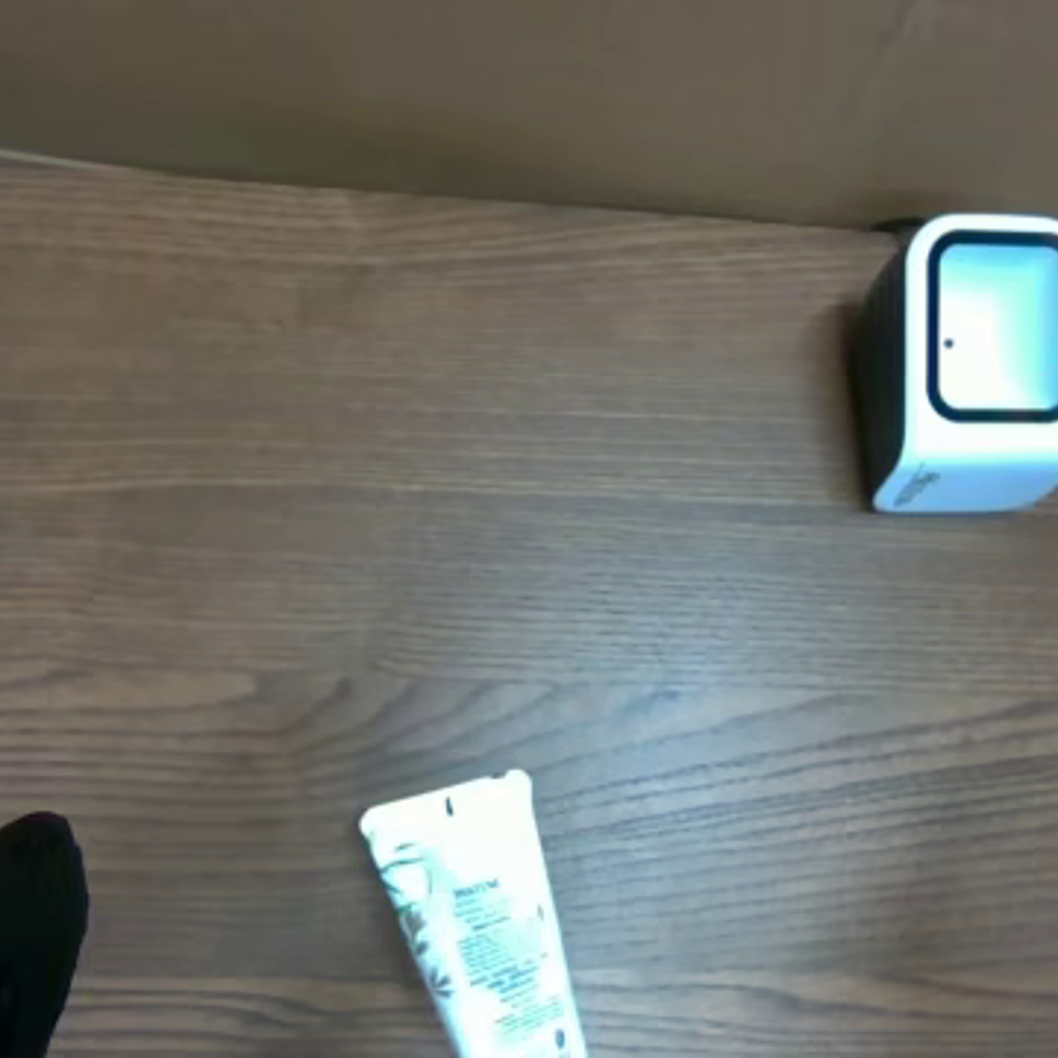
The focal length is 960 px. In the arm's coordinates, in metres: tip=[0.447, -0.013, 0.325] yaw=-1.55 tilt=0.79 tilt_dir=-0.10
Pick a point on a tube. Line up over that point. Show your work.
Tube: at (456, 850)
Where the gripper would land: (470, 858)
Gap right in the picture ≈ -0.006 m
Gap up in the picture ≈ 0.003 m
Picture right, in the arm's axes = (cos(yaw), sin(yaw)) = (cos(-1.55), sin(-1.55)) = (0.021, -1.000)
Picture up, in the arm's axes = (-sin(yaw), cos(yaw)) = (1.000, 0.021)
Move = gap right * picture right + gap up * picture up = -0.006 * (0.021, -1.000) + 0.003 * (1.000, 0.021) = (0.003, 0.006) m
New position = tip + move = (0.447, -0.013) + (0.003, 0.006) = (0.450, -0.007) m
Distance to move = sqrt(0.003^2 + 0.006^2) = 0.007 m
Lined up before the move (within 0.02 m)? 0.007 < 0.02, so yes
